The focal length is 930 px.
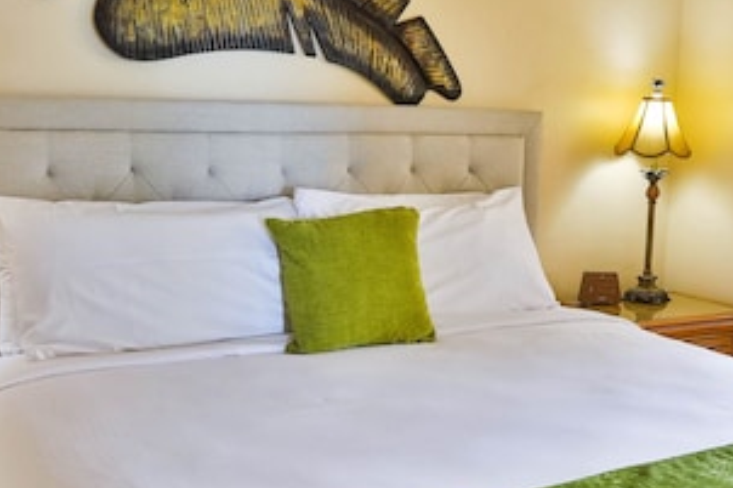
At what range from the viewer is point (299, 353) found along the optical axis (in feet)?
8.33

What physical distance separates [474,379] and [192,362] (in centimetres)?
73

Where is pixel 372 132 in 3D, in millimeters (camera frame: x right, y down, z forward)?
(24, -384, 3237)

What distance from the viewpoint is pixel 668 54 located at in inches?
152

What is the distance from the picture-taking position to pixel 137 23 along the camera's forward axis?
290 cm

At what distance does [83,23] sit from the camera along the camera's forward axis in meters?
2.86

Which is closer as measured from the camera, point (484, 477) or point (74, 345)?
point (484, 477)

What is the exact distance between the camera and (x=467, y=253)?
9.92 feet

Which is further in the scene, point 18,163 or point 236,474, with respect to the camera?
point 18,163

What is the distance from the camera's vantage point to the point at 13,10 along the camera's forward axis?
2785 millimetres

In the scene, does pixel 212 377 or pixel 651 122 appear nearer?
pixel 212 377

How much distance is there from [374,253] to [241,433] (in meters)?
0.92

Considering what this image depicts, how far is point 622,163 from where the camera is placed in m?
3.84

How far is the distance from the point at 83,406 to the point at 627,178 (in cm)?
257

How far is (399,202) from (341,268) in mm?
528

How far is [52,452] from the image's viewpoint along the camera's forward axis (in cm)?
178

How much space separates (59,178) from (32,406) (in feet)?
3.06

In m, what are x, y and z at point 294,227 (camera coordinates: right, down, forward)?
(-0.20, -0.05, 2.69)

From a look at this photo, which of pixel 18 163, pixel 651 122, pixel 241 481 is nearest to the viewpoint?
pixel 241 481

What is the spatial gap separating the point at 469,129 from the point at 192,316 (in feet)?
4.41

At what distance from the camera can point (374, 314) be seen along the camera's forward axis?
260 cm

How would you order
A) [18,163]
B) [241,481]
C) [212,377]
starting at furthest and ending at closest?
[18,163], [212,377], [241,481]

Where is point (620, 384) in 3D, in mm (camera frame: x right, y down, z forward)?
(626, 348, 2243)
